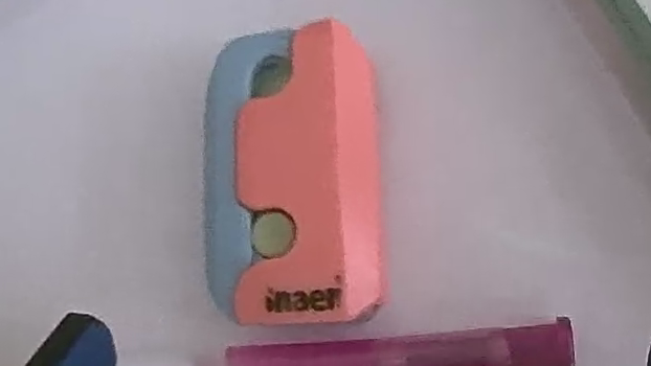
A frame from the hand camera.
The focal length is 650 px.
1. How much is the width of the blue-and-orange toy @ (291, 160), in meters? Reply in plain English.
The true width of the blue-and-orange toy @ (291, 160) is 0.041 m.
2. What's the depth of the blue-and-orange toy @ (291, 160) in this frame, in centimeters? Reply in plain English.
In this image, the depth of the blue-and-orange toy @ (291, 160) is roughly 14.1 cm.
